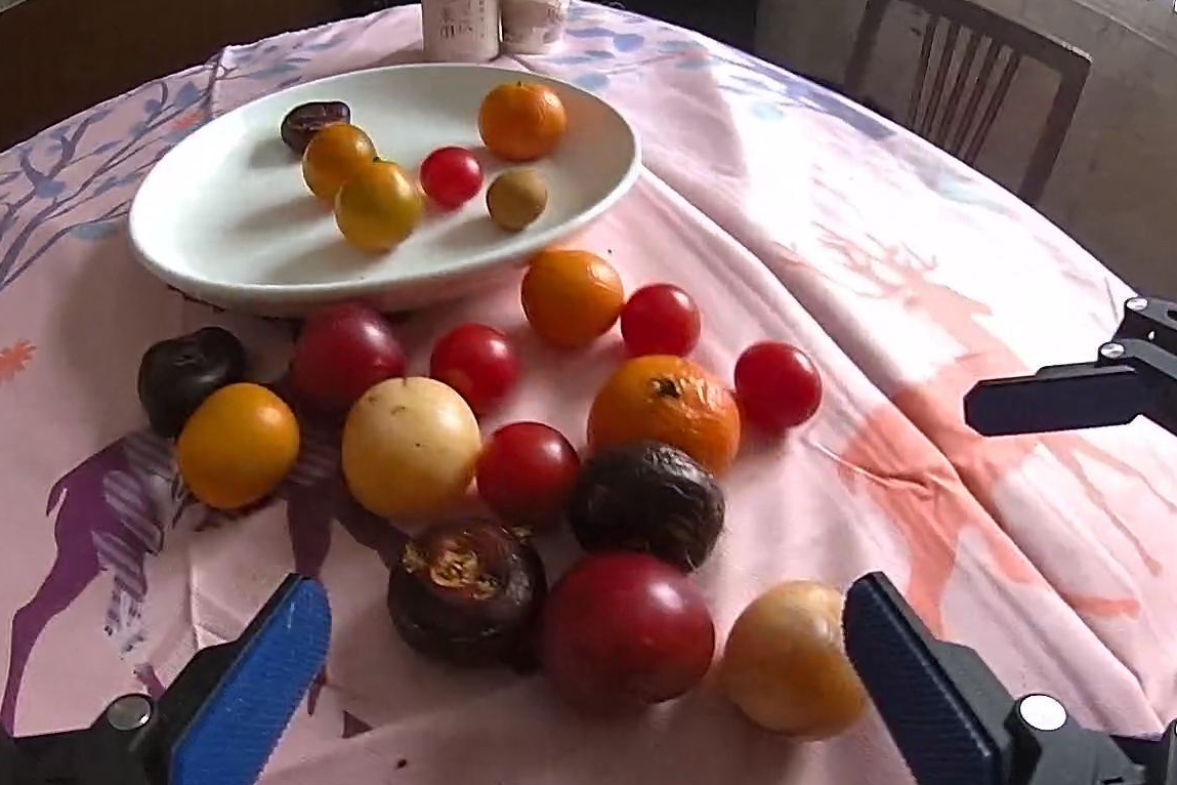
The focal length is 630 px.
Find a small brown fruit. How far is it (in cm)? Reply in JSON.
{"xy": [515, 200], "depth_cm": 26.2}
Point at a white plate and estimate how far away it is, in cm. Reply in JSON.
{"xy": [206, 239], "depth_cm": 25.8}
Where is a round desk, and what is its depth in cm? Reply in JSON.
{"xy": [902, 305], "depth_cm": 26.7}
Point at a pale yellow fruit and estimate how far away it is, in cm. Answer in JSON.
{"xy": [792, 659], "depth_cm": 12.6}
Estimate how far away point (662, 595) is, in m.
0.133
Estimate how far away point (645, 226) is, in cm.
29.4
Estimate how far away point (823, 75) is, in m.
1.407
